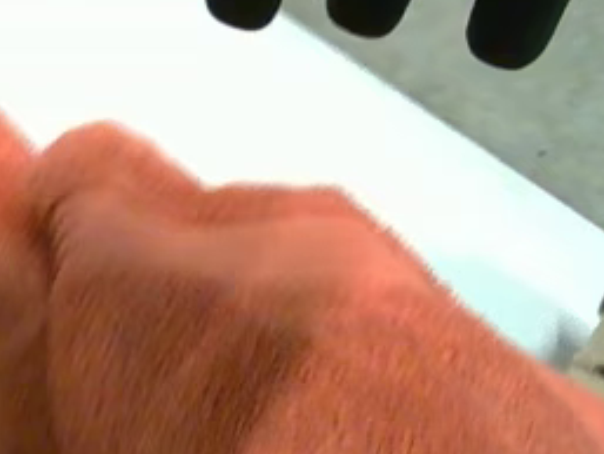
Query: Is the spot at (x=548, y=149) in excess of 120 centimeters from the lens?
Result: No
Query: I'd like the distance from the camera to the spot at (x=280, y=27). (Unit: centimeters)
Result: It's roughly 63 centimeters from the lens.
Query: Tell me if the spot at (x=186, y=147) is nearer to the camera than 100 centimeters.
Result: Yes
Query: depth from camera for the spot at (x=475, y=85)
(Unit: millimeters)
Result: Depth: 656 millimeters.
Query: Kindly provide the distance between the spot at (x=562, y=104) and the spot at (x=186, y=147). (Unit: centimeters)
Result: approx 33 centimeters
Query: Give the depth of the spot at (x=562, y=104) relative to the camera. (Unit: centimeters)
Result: Its depth is about 65 centimeters.
